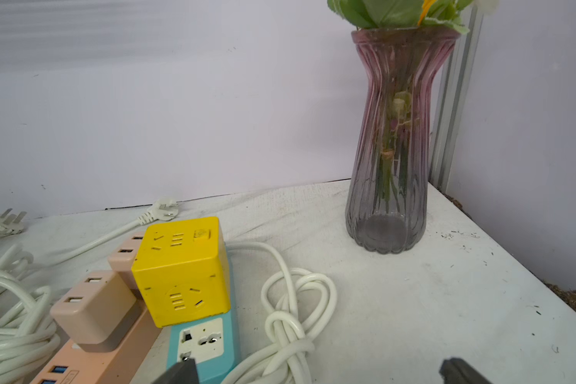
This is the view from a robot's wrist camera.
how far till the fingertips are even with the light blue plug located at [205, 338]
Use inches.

approximately 3.3 inches

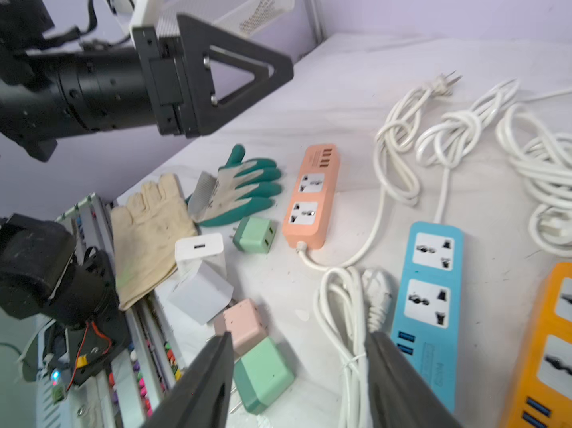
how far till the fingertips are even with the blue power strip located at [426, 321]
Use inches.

approximately 3.9 inches

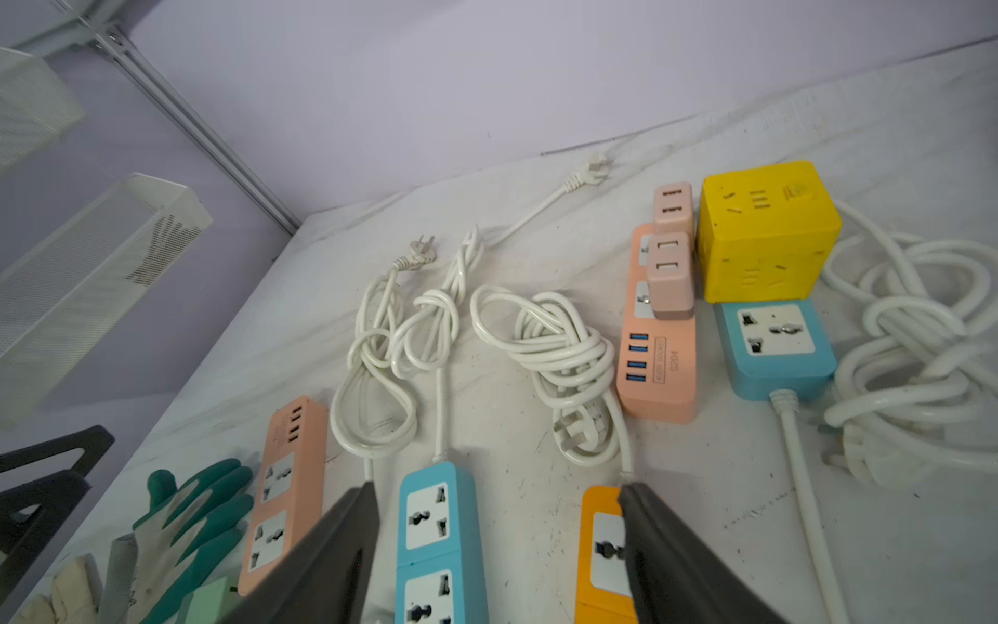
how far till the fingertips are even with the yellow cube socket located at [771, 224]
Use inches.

approximately 5.6 inches

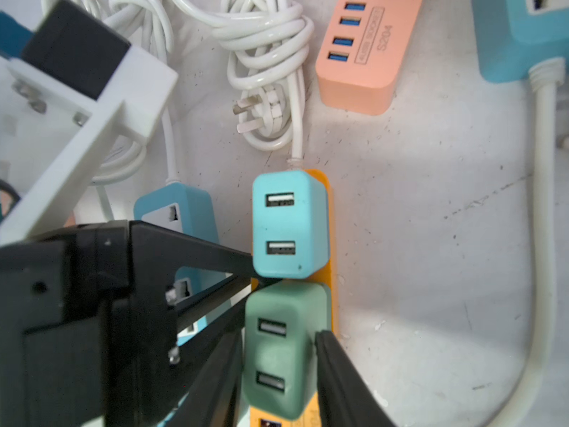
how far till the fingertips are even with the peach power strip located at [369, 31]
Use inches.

approximately 4.3 inches

